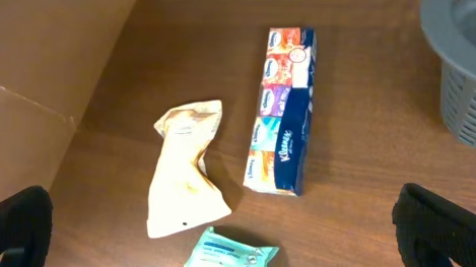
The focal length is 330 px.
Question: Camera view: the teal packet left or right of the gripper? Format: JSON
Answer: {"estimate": "left"}

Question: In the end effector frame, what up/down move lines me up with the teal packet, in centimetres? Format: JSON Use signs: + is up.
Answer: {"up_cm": -33.1}

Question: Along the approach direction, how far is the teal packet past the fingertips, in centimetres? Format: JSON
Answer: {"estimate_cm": 23.4}

